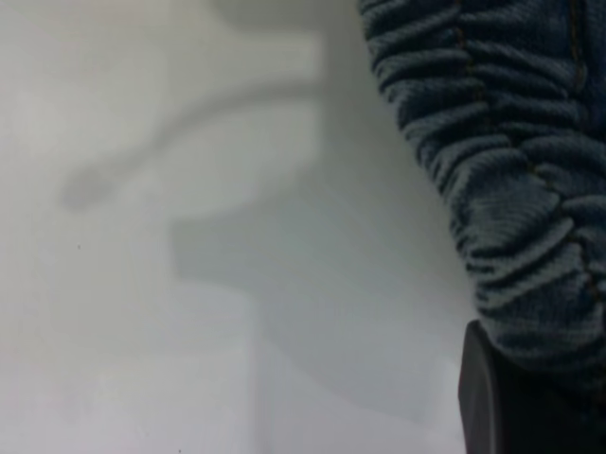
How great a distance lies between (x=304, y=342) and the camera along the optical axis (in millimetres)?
152

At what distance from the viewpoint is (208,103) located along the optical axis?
0.451 ft

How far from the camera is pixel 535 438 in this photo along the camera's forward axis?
0.084m

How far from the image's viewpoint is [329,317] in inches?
5.93

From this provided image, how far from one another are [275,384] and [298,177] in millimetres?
56

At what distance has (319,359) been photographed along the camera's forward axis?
0.503 ft

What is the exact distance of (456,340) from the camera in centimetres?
15.3

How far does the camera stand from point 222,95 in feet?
0.448

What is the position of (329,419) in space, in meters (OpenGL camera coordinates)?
(0.005, -0.050, -0.156)

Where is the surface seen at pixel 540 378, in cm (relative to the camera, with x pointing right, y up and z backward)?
(4.0, -2.5, -10.3)

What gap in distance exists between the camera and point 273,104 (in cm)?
13.7

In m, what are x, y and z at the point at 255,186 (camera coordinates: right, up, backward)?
(-0.013, 0.012, -0.142)

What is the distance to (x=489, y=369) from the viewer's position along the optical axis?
10.4cm

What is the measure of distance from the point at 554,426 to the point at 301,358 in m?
0.076
